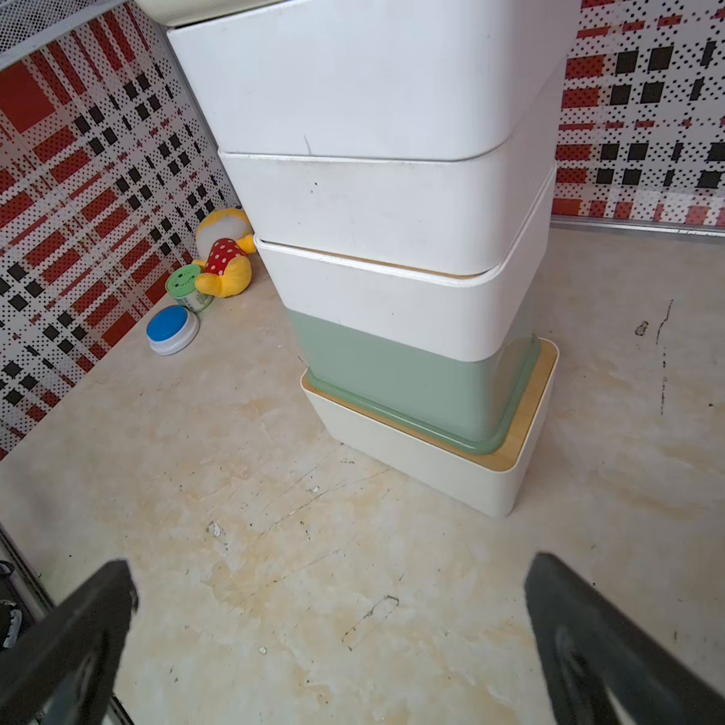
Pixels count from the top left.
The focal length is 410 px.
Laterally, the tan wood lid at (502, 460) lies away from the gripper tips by 13.6 centimetres to the right.
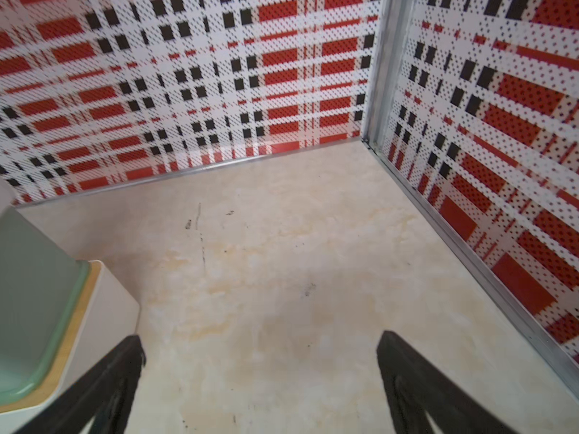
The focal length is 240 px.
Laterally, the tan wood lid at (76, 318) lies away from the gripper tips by 17.1 centimetres to the left.
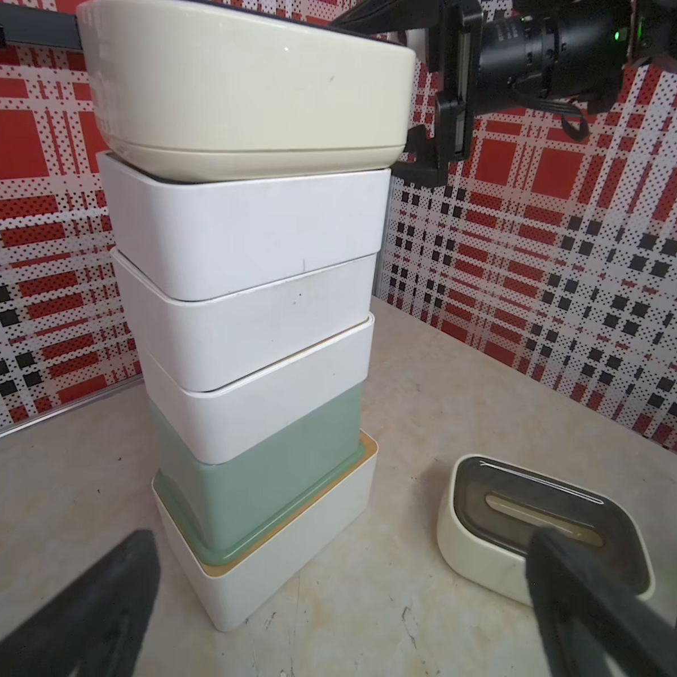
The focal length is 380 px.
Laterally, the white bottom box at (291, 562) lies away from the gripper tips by 4.9 centimetres to the left.
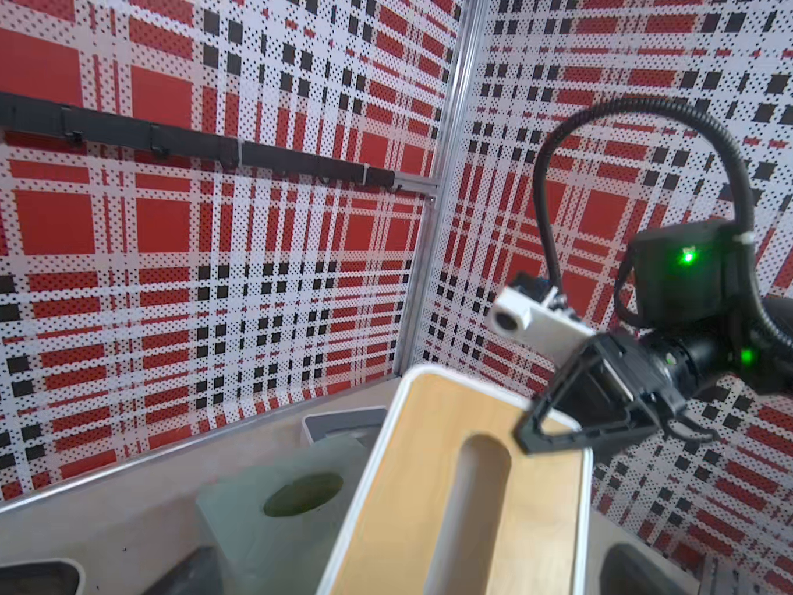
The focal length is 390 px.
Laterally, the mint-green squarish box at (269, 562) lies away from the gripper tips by 10.9 centimetres to the left.
